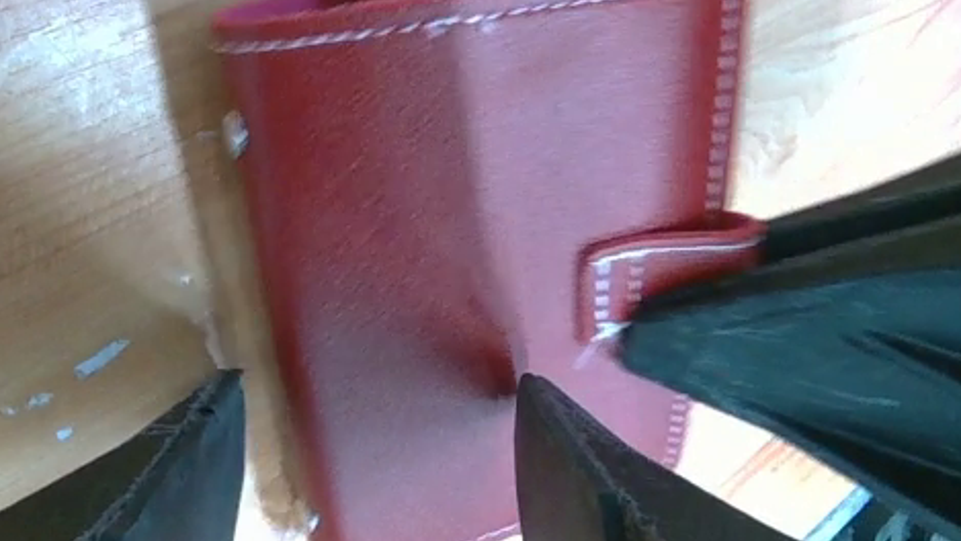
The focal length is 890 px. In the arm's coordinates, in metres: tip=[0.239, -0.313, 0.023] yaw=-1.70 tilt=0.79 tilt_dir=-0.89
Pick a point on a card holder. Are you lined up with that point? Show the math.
Card holder: at (486, 105)
Spot straight below the gripper: (376, 391)
Gap right in the picture ≈ 0.008 m
Gap up in the picture ≈ 0.048 m
Picture right, in the arm's axes = (cos(yaw), sin(yaw)) = (cos(-1.70), sin(-1.70)) = (-0.129, -0.992)
Picture up, in the arm's axes = (-sin(yaw), cos(yaw)) = (0.992, -0.129)
Move = gap right · picture right + gap up · picture up = 0.008 · (-0.129, -0.992) + 0.048 · (0.992, -0.129) = (0.047, -0.014) m
Goal = tip + move = (0.239, -0.313) + (0.047, -0.014) = (0.286, -0.327) m
Length of the move = √(0.047² + (-0.014)²) = 0.049 m
Lined up (within 0.02 m)? 0.049 ≥ 0.02, so no
